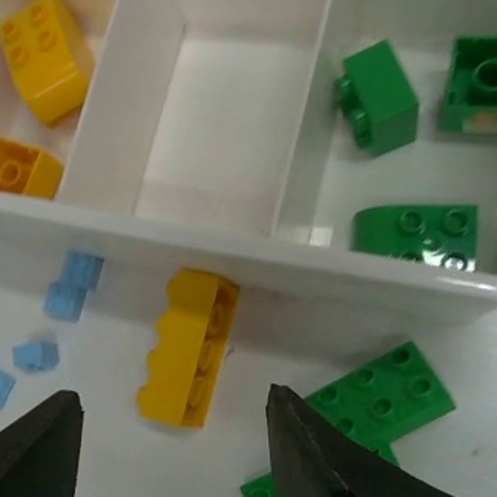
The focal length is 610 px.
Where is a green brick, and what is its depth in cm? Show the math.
Location: (378, 100)
Edges: (355, 54), (399, 146)
Size in the image = √((399 - 355)² + (146 - 54)²) = 102 px
Real size ≈ 4.2 cm
Depth = focal length × real size / size in the image = 610 × 4.2 / 102 = 25.1 cm
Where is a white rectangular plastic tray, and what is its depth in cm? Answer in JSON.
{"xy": [210, 154], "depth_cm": 28.9}
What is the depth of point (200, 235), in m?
0.19
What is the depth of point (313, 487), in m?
0.10
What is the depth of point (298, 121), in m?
0.21
